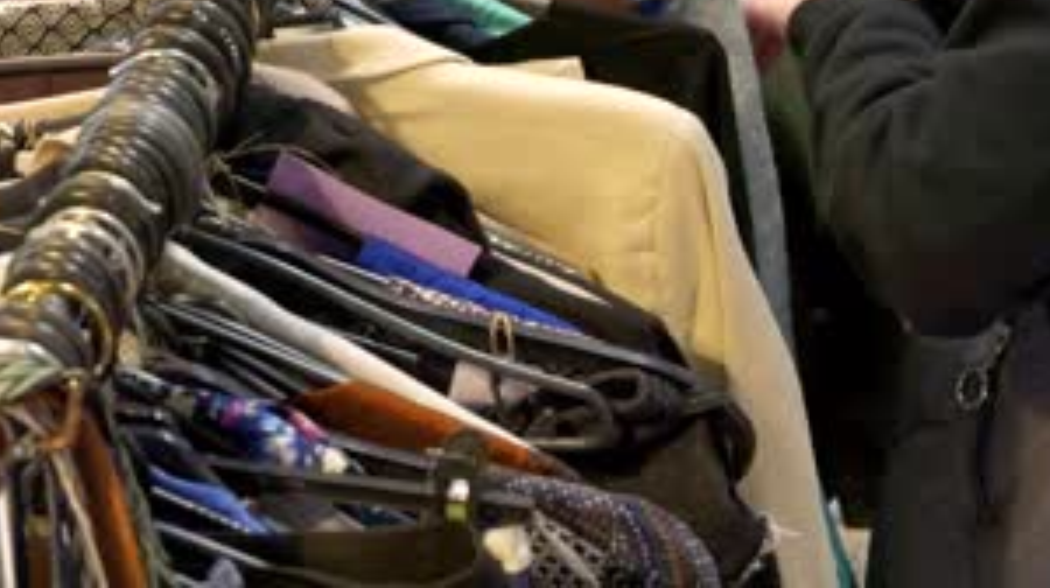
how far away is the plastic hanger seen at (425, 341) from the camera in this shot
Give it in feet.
4.9 ft
